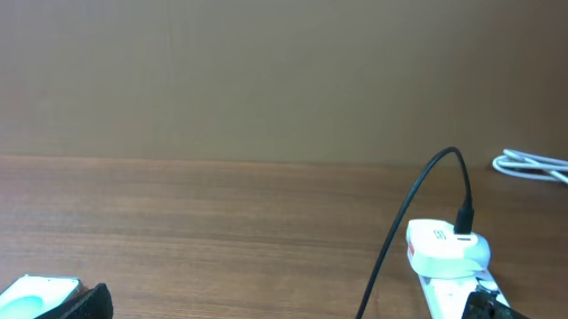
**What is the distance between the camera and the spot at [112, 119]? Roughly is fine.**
25 inches

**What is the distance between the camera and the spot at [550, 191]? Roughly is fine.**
22 inches

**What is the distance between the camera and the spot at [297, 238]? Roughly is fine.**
17 inches

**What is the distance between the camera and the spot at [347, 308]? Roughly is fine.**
13 inches

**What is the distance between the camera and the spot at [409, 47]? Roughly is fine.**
22 inches

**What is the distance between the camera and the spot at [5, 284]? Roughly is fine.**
14 inches

